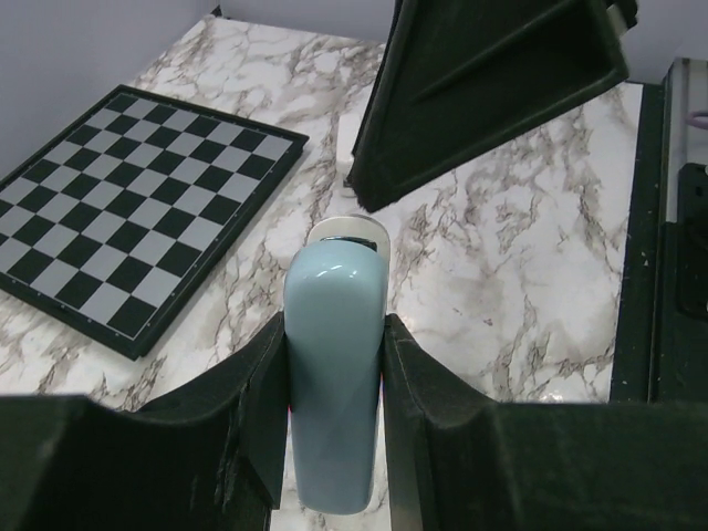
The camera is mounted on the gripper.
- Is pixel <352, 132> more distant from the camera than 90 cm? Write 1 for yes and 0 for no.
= 0
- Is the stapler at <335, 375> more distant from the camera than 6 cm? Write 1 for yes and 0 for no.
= 1
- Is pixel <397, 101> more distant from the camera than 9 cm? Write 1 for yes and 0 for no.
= 1
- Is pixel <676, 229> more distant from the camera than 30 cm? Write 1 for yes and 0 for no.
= 1
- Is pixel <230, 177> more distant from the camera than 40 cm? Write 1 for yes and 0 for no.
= 1
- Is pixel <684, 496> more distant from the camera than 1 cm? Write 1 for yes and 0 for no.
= 1
